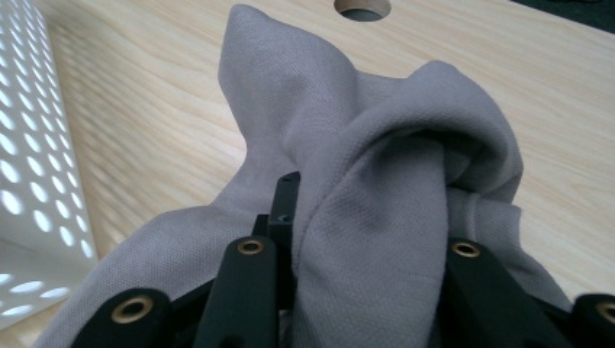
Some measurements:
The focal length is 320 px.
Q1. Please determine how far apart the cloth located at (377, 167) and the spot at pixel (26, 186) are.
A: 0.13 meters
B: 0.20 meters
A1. A: 0.13 meters

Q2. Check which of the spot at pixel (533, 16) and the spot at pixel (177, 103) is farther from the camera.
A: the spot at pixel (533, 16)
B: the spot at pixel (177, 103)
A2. A: the spot at pixel (533, 16)

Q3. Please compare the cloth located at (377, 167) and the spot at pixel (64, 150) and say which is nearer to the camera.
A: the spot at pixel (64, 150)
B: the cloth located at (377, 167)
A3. B: the cloth located at (377, 167)

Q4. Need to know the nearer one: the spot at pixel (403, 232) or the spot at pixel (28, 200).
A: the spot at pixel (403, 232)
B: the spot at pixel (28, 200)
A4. A: the spot at pixel (403, 232)

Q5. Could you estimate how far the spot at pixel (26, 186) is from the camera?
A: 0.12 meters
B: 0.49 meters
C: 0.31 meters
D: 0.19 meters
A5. A: 0.12 meters

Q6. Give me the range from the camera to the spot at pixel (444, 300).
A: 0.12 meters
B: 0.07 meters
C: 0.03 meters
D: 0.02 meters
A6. B: 0.07 meters

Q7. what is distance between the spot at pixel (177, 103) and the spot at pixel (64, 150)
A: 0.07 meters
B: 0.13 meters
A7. A: 0.07 meters

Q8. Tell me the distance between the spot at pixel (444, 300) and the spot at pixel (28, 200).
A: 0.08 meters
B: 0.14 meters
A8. B: 0.14 meters

